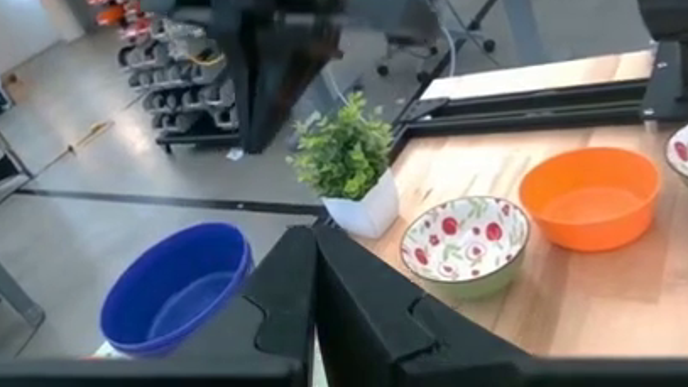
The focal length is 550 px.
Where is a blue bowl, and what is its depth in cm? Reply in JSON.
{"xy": [185, 277], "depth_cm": 44.2}
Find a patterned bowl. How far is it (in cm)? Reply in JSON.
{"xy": [462, 244], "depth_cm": 56.9}
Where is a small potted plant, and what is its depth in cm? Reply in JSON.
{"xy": [338, 161], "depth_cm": 61.6}
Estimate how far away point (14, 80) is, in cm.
504.0
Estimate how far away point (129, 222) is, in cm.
316.8
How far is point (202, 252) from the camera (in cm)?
43.5
